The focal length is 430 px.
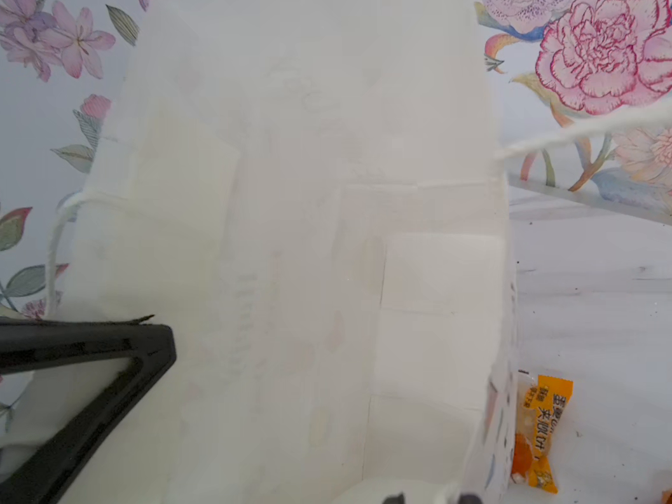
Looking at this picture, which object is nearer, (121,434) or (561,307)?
(121,434)

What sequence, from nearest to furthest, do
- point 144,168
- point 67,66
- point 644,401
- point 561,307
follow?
point 144,168
point 644,401
point 561,307
point 67,66

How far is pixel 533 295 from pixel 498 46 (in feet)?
0.947

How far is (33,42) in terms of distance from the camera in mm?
486

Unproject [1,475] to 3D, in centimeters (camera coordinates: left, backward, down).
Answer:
(9.8, -15.0, 6.4)

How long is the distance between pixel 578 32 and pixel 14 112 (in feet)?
1.893

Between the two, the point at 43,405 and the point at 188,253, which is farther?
the point at 188,253

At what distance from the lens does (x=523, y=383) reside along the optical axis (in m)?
0.368

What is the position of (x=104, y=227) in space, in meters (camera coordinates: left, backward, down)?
(0.079, -0.174, -0.008)

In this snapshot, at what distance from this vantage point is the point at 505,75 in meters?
0.520

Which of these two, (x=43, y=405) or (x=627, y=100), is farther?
(x=627, y=100)

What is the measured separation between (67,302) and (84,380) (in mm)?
27

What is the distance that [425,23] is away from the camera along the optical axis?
0.544 ft

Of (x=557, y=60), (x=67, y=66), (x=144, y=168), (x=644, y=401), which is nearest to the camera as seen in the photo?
(x=144, y=168)

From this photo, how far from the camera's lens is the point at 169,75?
18.9cm

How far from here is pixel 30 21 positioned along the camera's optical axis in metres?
0.480

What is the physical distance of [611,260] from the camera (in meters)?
0.435

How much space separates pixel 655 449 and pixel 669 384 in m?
0.063

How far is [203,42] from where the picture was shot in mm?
194

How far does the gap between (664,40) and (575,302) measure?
27.0 centimetres

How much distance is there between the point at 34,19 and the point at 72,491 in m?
0.461

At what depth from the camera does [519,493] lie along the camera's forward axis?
0.319 meters

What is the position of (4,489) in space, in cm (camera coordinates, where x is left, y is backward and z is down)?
(9.3, -14.3, 6.5)
